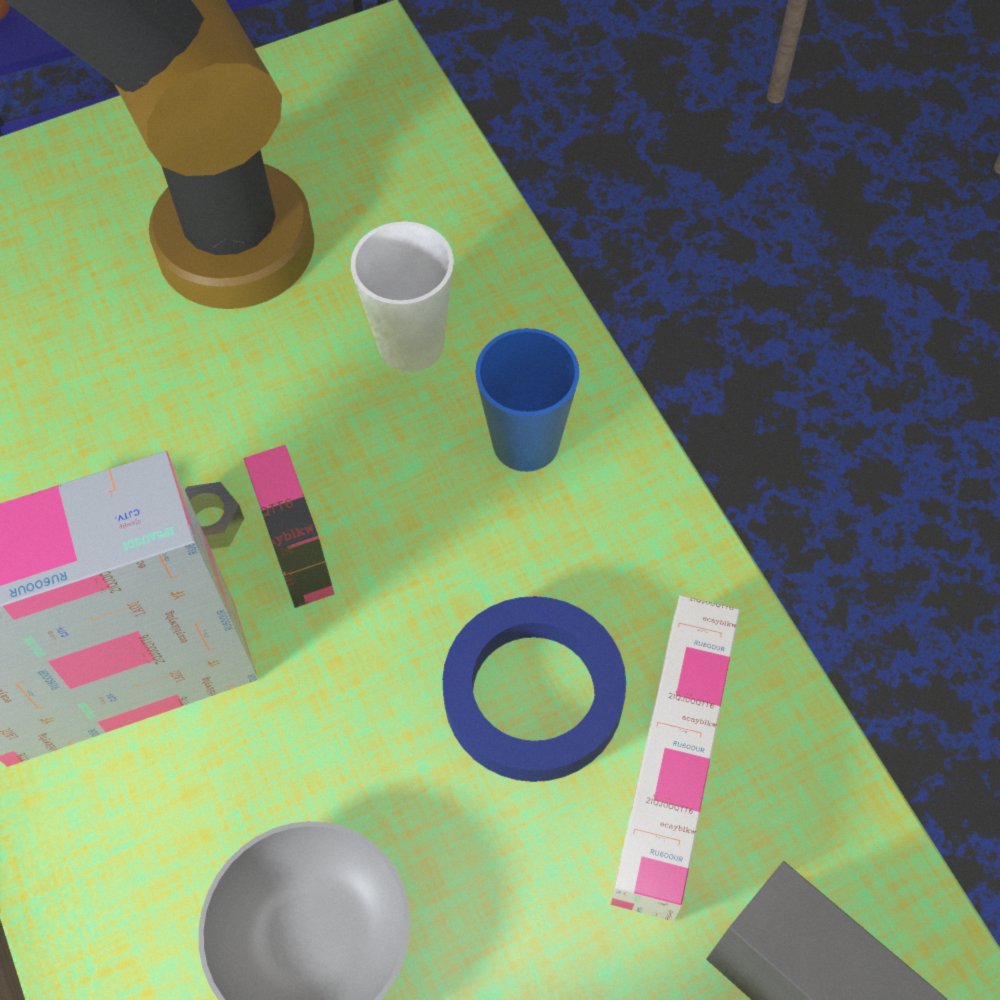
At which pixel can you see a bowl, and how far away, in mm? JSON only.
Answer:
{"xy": [305, 918], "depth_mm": 795}

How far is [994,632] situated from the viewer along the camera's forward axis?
1819 mm

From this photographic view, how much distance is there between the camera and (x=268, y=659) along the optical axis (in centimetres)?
87.4

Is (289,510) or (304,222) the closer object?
(289,510)

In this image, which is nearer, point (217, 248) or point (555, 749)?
point (555, 749)

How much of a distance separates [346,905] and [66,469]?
35.9cm

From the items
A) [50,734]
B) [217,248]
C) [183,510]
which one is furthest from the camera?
[217,248]

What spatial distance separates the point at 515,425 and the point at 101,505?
0.275 metres

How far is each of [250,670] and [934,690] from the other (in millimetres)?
1184

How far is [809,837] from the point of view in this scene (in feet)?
2.686

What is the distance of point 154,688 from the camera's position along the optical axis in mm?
822

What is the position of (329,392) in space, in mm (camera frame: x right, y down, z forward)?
(-120, -76, 967)

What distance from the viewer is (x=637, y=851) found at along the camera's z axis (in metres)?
0.770

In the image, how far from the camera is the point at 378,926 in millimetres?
788

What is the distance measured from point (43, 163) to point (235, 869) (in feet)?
1.921

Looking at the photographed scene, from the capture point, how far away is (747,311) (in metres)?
2.063

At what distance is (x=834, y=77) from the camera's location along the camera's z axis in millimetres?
2284

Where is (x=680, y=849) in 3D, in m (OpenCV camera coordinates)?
(0.101, 0.196, 0.771)
